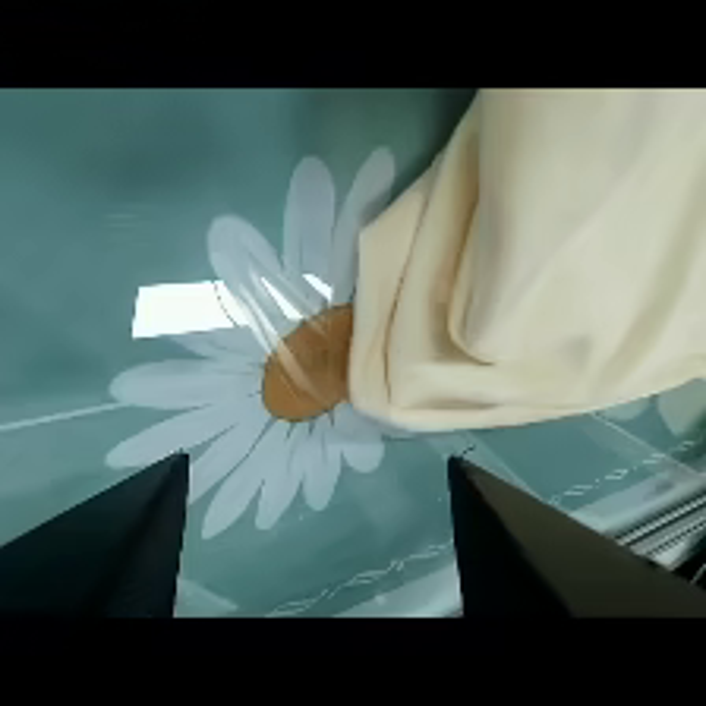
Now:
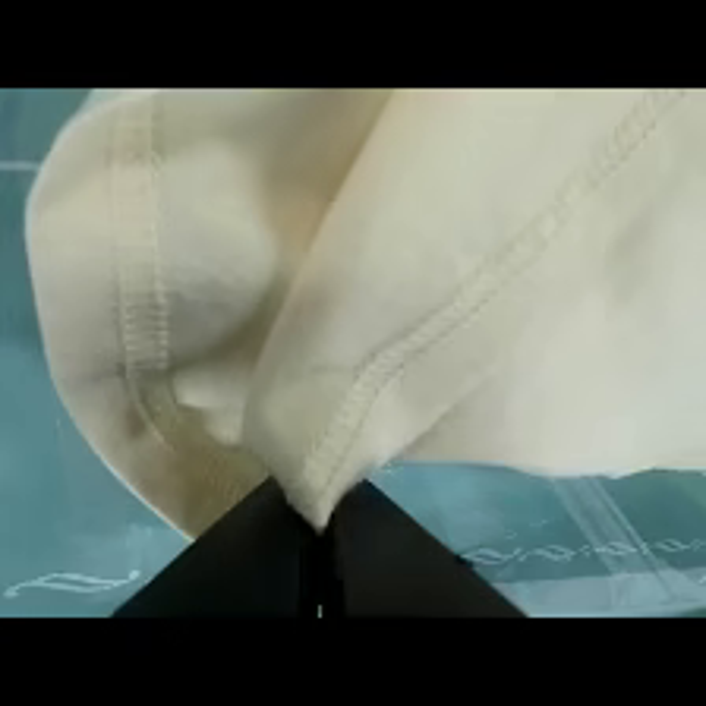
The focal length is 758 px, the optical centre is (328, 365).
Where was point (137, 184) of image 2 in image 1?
out of view
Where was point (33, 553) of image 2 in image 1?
out of view
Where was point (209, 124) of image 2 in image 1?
out of view
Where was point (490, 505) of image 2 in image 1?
[359, 541]
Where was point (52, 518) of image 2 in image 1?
out of view
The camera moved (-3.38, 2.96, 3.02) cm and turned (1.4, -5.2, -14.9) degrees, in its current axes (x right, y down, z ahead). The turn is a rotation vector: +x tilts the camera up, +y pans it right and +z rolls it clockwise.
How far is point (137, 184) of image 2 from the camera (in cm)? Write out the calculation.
Match in image 1: out of view, so can't triangulate
Depth by eye ≈ 12.3 cm
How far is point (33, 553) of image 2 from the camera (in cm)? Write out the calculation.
Match in image 1: out of view, so can't triangulate
Depth by eye ≈ 18.2 cm
